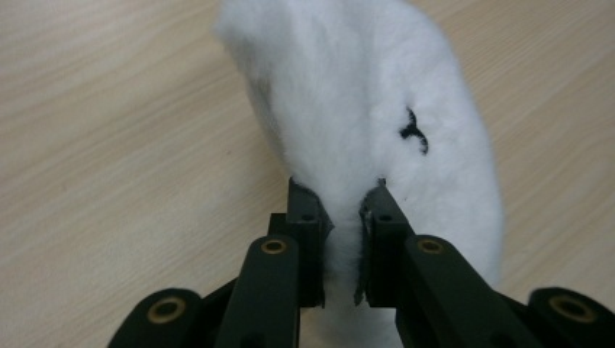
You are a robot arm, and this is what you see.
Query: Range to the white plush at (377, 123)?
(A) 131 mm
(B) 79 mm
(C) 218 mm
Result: A
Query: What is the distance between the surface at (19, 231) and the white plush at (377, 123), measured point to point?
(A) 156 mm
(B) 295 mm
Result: A
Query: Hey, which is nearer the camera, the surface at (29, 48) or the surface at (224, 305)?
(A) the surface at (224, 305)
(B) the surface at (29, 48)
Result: A
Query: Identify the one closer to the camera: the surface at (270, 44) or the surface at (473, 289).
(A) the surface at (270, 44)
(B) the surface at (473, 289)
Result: B
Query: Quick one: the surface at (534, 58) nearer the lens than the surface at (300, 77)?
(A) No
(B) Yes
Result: A
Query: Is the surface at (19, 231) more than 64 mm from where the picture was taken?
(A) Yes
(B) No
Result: A
